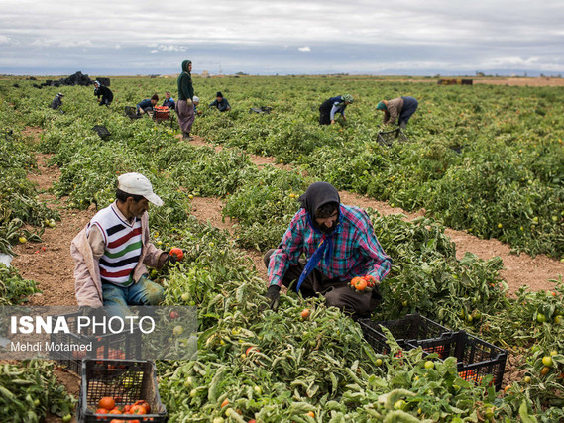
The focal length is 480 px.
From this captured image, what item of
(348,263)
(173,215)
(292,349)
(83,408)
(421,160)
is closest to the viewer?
(83,408)

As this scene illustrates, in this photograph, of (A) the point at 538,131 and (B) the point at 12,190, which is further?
(A) the point at 538,131

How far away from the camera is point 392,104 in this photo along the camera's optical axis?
41.6ft

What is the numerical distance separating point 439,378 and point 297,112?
577 inches

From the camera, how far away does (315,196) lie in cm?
365

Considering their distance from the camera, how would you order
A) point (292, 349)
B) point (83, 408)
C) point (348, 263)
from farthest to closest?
1. point (348, 263)
2. point (292, 349)
3. point (83, 408)

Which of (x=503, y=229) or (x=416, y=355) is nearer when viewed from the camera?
(x=416, y=355)

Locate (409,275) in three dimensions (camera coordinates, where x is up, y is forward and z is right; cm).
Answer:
(-59, 438, 118)

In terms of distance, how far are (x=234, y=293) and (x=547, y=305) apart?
8.31 feet

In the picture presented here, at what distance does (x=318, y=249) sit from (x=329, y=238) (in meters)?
0.13

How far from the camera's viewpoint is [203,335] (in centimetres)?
320

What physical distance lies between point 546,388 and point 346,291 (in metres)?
1.57

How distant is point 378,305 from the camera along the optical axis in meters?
4.31

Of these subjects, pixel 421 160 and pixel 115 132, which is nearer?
pixel 421 160

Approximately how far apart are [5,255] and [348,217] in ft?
12.7

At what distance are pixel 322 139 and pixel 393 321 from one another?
7624mm

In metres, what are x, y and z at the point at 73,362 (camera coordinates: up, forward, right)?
(-1.03, 3.32, -1.43)

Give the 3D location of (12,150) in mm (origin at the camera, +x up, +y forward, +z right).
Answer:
(1290, 10186, -5656)

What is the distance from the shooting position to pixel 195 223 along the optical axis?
5.92 m

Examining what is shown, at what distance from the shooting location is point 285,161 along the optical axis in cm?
1027

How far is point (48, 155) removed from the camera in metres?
11.5

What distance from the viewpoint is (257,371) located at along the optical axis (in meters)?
2.83

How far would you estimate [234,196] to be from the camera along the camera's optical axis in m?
6.95
